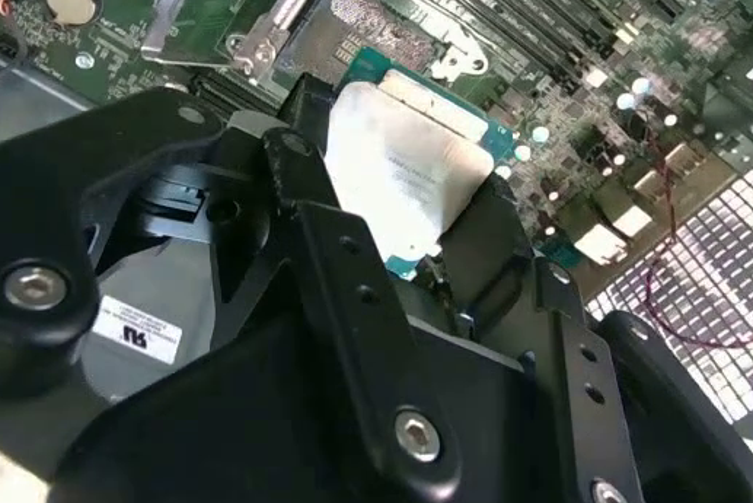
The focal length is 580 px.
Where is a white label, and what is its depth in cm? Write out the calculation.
Position in the image: (123, 324)
Opposite edges: (130, 347), (145, 313)
Size in the image = sqrt((145 - 130)^2 + (347 - 313)^2) = 37 px
True size: about 1.3 cm
Distance from the camera = focal length * true size / size in the image = 580 * 1.3 / 37 = 20.4 cm
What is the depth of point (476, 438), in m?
0.077
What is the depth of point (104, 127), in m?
0.093
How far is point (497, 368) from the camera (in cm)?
9.2
